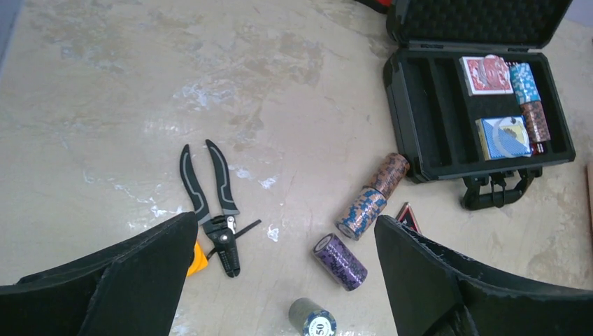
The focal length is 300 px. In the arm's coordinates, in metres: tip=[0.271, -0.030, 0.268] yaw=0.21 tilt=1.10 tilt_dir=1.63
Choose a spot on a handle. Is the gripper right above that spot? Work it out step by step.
Handle: pixel (221, 167)
Going straight down, the gripper lands at: (238, 233)
Offset right in the picture ≈ -0.027 m
Offset up in the picture ≈ 0.083 m
Picture right, in the arm's axes = (cos(yaw), sin(yaw)) = (cos(0.21), sin(0.21)) = (0.978, 0.208)
Picture up, in the arm's axes = (-sin(yaw), cos(yaw)) = (-0.208, 0.978)
Move = offset right · picture right + offset up · picture up = -0.027 · (0.978, 0.208) + 0.083 · (-0.208, 0.978) = (-0.044, 0.076) m
New position = tip + move = (0.271, -0.030) + (-0.044, 0.076) = (0.227, 0.046) m
Length of the move = √((-0.044)² + 0.076²) = 0.088 m
Lined up (within 0.02 m)? 0.088 ≥ 0.02, so no
